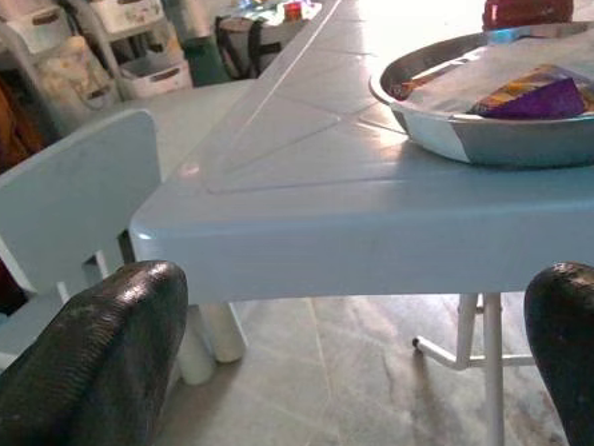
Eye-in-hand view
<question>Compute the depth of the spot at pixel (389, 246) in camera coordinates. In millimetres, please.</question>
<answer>Maybe 237 millimetres.</answer>
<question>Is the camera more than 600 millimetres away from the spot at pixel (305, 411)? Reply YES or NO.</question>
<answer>YES</answer>
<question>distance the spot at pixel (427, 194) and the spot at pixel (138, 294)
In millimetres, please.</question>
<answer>Somewhere around 179 millimetres.</answer>
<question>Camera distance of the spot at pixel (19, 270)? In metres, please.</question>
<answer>I'd estimate 0.785 metres.</answer>
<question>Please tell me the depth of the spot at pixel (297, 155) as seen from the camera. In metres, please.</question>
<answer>0.313 metres, roughly.</answer>
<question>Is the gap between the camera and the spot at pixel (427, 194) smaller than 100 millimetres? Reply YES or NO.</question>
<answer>NO</answer>
